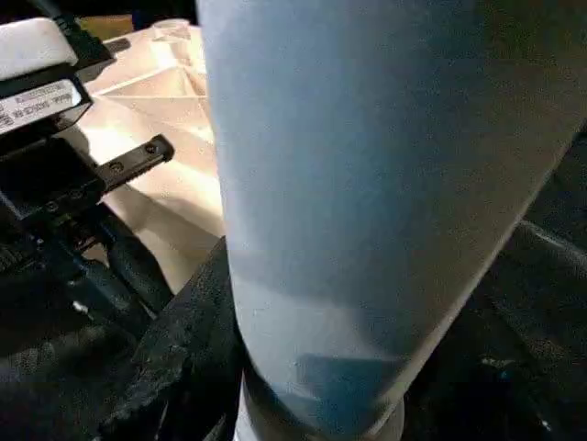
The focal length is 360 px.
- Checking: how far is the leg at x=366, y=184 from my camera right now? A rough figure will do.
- 44 mm
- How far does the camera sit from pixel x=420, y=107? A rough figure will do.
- 38 mm
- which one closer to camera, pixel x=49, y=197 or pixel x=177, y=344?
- pixel x=177, y=344
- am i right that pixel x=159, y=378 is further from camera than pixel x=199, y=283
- no
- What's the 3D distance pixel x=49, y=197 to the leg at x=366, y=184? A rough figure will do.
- 156 mm
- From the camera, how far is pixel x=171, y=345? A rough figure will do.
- 63 mm
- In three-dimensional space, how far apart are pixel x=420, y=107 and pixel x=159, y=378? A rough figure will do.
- 54 mm
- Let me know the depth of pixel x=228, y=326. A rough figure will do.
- 73 mm
